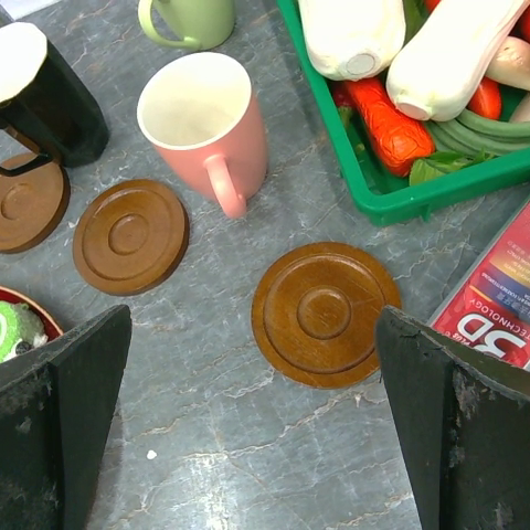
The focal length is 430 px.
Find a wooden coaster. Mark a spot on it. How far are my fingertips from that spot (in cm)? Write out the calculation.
Where the fingertips would meet: pixel (250, 317), depth ≈ 14.9 cm
Wooden coaster: pixel (320, 298), depth ≈ 32.5 cm
Forward = object depth − fingertip depth = 32.5 − 14.9 = 17.6 cm
Right of the fingertips ≈ 5.0 cm
Down from the fingertips ≈ 0.6 cm
Distance = √(forward² + right² + down²) = √(17.6² + 5.0² + 0.6²) = 18.3 cm
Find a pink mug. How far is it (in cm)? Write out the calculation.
Pixel: (200, 118)
Opposite edges: (160, 70), (264, 175)
Apparent size = √((264 − 160)² + (175 − 70)²) = 148 px
Real size ≈ 11.1 cm
Depth = focal length × real size / apparent size = 430 × 11.1 / 148 = 32.2 cm
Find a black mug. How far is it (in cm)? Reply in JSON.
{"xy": [13, 77], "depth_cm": 33.4}
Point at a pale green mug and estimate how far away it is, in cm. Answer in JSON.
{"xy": [203, 22], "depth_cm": 41.4}
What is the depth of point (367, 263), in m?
0.320
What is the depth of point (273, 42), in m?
0.434
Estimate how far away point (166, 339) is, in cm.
35.1
